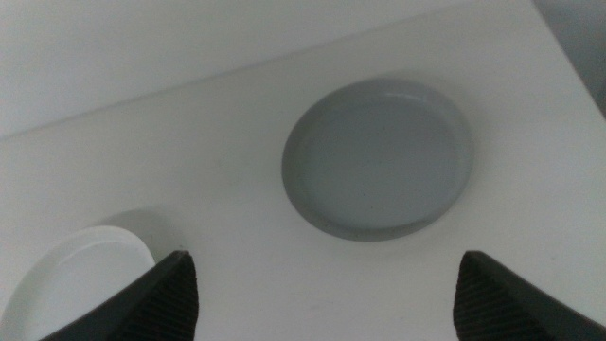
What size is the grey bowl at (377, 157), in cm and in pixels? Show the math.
Real size ≈ 18.3 cm
Edge pixels: (282, 160), (472, 160)
Apparent size = 472 - 282 = 190 px
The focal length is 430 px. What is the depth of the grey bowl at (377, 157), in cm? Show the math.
Distance = focal length × real size / apparent size = 430 × 18.3 / 190 = 41.4 cm
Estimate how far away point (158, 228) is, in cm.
47.8
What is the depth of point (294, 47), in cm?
55.2
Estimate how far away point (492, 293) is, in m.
0.097
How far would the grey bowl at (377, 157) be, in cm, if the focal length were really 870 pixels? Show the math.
Distance = focal length × real size / apparent size = 870 × 18.3 / 190 = 83.8 cm
